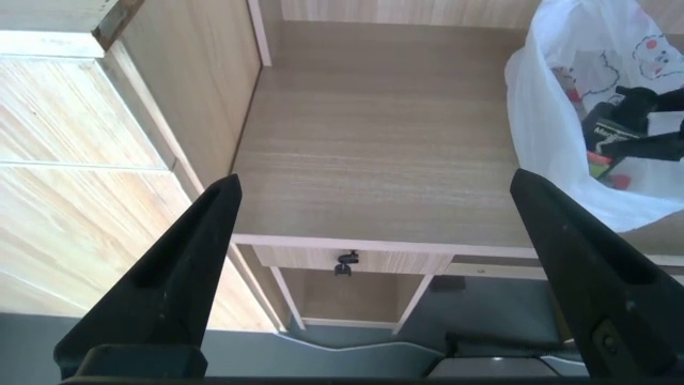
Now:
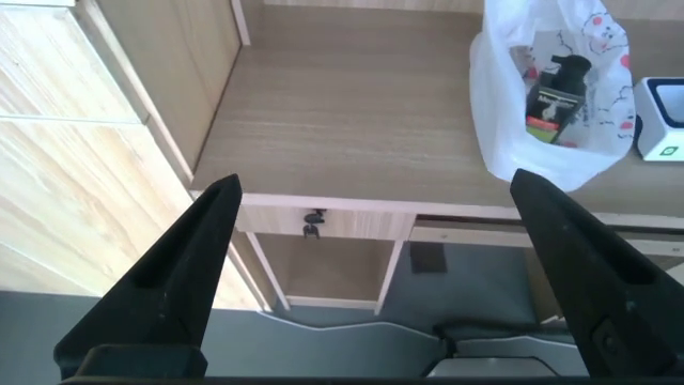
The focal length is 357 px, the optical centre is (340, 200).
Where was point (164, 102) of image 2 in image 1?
[190, 143]
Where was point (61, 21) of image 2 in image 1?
[87, 72]
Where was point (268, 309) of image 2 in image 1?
[283, 330]
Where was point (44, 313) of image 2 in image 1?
[52, 335]
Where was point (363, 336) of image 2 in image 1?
[382, 357]
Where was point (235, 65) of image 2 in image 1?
[257, 89]
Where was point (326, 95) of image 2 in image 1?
[355, 122]
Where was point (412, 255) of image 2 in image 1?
hidden
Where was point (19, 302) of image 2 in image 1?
[26, 322]
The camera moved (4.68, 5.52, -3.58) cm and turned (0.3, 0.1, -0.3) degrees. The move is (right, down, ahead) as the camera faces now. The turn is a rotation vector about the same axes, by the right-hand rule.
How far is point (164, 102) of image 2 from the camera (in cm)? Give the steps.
Same point in image 1: (190, 143)
Lens distortion: small
Corrected for the turn = (190, 143) rotated by (-0.3, -0.1, 0.3) degrees = (190, 144)
Parallax in y = 144 - 102 = 42 px
Pixels from centre = 144 - 200 = -56 px
Depth = (focal length * move down - pixels from centre * move ahead) / parallax = (357 * 5.52 - (-56) * (-3.58)) / 42 = (1970.64 - 200.48) / 42 = 1770.16 / 42 = 42.1 cm
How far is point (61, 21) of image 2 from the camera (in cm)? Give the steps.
Same point in image 1: (87, 72)
Lens distortion: small
Corrected for the turn = (87, 72) rotated by (-0.3, -0.1, 0.3) degrees = (87, 73)
Parallax in y = 73 - 21 = 52 px
Pixels from centre = 73 - 200 = -127 px
Depth = (focal length * move down - pixels from centre * move ahead) / parallax = (357 * 5.52 - (-127) * (-3.58)) / 52 = (1970.64 - 454.66) / 52 = 1515.98 / 52 = 29.2 cm
